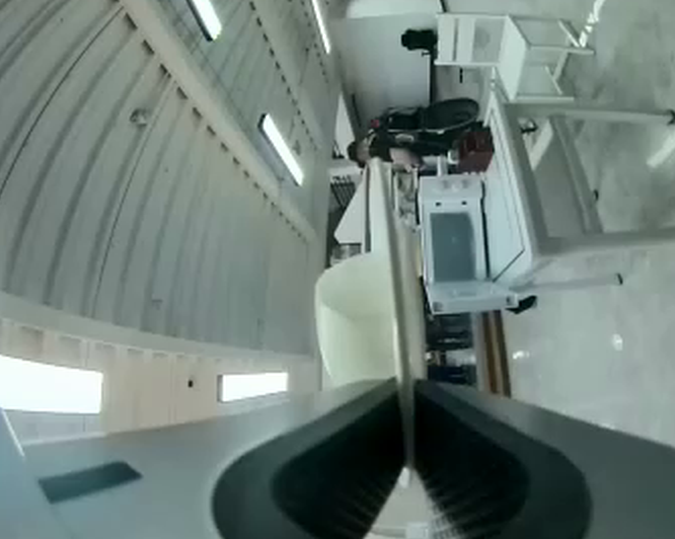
**I want to know how far the spot at pixel (649, 92) is from the camera. Answer in m. Return JSON.**
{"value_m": 0.7}

**Estimate the distance that separates the spot at pixel (493, 333) and the spot at pixel (232, 140). Answer in m. Return JSON.**
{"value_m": 3.8}

**closer to camera: the spot at pixel (667, 304) or the spot at pixel (226, 94)? Return JSON.**
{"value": "spot at pixel (667, 304)"}

**I want the one farther from the camera, the spot at pixel (232, 140) or the spot at pixel (493, 333). Return JSON.**
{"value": "spot at pixel (493, 333)"}

**How far do you reckon the spot at pixel (509, 41) is from the spot at pixel (649, 92) in m? Return JSON.**
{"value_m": 0.8}

**What's the camera's distance to the spot at pixel (509, 41) in m? Return JSON.**
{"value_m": 1.2}

**How much distance lies between the spot at pixel (505, 268) and the spot at pixel (667, 304), point to point in m? Return JSON.**
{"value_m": 0.8}

